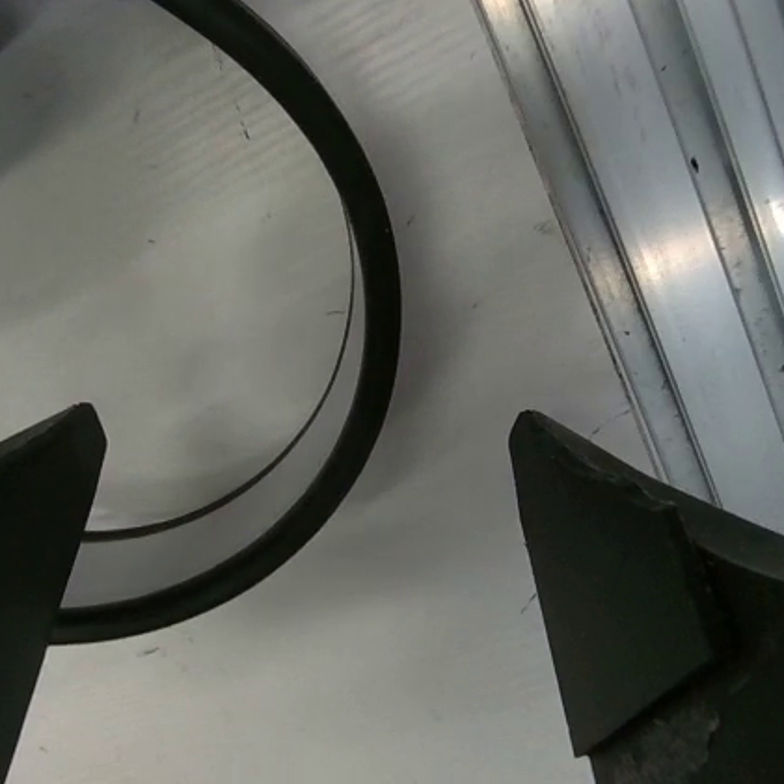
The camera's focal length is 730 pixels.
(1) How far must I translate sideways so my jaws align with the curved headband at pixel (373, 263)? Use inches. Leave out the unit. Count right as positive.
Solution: 0.5
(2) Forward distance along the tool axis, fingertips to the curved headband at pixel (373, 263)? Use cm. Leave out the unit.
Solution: 1.8
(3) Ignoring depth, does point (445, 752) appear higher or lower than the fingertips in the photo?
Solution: lower
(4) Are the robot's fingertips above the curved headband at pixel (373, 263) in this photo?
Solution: no
